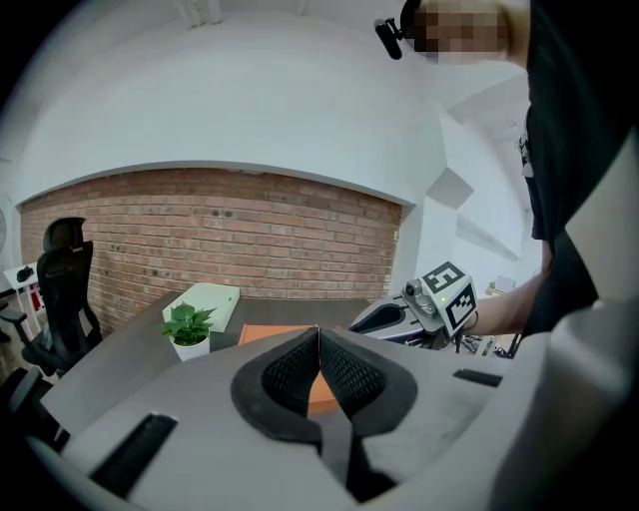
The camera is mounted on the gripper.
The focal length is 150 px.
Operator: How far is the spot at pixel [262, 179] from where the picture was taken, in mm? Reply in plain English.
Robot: I'd say 725 millimeters.
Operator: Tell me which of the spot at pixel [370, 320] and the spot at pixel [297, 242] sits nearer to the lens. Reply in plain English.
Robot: The spot at pixel [370, 320] is in front.
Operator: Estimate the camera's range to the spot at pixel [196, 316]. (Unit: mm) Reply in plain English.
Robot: Estimated at 334 millimeters.
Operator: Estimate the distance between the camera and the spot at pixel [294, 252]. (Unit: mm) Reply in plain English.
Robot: About 833 millimeters.
